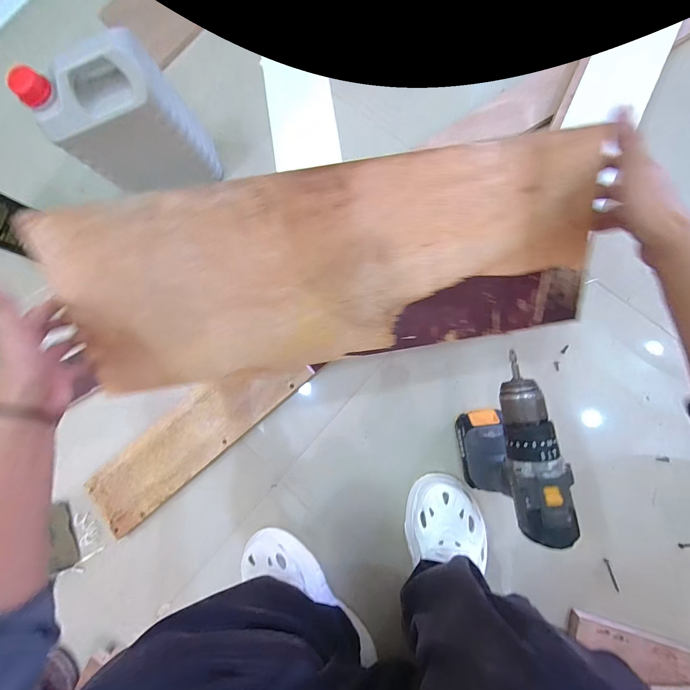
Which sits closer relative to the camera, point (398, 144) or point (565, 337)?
point (565, 337)

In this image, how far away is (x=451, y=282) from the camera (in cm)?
38.1

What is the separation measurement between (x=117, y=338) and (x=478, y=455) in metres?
0.492

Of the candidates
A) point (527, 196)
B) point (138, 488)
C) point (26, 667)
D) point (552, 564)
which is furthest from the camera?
point (138, 488)

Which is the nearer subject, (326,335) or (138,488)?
(326,335)

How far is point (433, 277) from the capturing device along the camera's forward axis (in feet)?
1.236

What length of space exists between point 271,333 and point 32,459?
24.2 centimetres

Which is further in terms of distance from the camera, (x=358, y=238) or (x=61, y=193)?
(x=61, y=193)

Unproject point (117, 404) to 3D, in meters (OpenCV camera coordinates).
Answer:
(-0.446, 0.117, 0.623)

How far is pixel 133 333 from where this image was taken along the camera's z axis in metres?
0.371

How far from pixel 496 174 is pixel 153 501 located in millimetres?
711

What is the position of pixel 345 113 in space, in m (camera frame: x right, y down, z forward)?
(0.000, -0.421, 0.575)

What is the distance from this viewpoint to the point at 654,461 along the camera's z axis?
48.4cm

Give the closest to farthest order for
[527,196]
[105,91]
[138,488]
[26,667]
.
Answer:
[26,667]
[527,196]
[105,91]
[138,488]

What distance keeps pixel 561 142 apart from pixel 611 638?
2.136 feet

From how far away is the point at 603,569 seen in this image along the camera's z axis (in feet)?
1.558

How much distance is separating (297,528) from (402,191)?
1.756 ft

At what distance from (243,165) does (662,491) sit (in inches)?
34.86

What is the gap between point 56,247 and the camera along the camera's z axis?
33.5 centimetres

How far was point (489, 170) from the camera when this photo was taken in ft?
1.101

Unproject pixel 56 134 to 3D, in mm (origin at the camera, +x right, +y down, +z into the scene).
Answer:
(-393, -287, 432)

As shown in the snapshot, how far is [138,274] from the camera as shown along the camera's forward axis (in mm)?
349

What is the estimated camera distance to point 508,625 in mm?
243
